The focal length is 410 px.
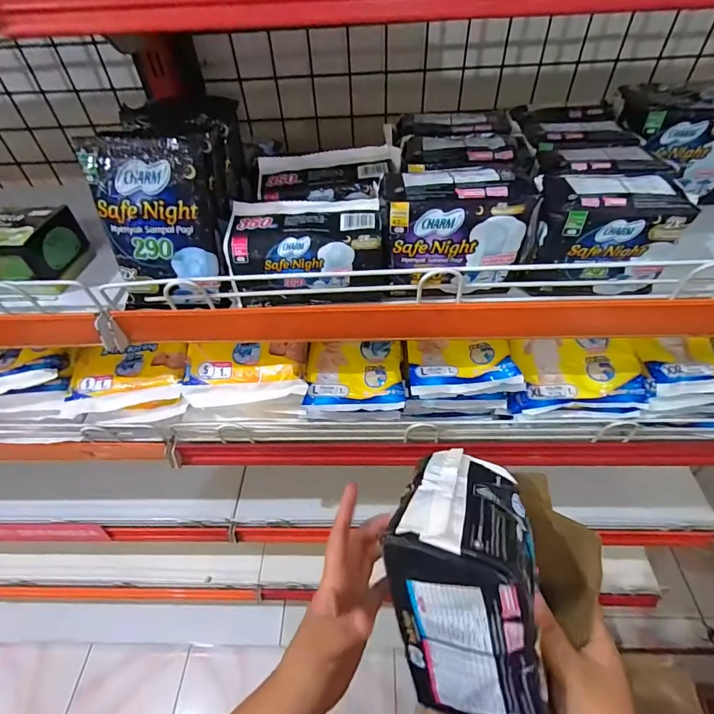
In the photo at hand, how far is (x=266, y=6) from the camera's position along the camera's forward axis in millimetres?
467

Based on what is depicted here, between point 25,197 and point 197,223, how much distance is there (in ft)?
1.73

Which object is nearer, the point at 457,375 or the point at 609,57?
the point at 457,375

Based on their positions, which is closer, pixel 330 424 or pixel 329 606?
pixel 329 606

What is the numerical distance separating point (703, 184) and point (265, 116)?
562 millimetres

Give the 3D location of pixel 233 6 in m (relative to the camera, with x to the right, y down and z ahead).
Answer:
(-0.135, -0.384, 0.448)

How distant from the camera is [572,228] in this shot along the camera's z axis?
0.34m

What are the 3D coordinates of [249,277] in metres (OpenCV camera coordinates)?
(-0.100, -0.074, 0.382)

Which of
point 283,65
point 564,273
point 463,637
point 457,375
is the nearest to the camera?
point 463,637

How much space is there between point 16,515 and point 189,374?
58.2 centimetres

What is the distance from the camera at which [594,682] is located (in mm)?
279

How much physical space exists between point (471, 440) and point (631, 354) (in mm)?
216

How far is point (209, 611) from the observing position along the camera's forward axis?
1202mm

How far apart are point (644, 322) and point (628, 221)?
12.0 centimetres

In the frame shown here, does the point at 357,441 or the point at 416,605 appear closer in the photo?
the point at 416,605

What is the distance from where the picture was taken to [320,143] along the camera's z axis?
2.000ft

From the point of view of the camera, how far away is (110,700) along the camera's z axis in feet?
3.68

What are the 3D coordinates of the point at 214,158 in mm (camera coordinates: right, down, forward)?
(-137, -191, 395)

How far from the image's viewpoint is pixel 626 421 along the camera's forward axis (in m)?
0.48

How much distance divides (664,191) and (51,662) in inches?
67.31

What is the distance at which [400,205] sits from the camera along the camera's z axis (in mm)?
335

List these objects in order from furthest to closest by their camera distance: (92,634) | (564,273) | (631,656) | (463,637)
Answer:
(92,634) → (631,656) → (564,273) → (463,637)

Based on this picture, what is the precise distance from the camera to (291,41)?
0.52 meters
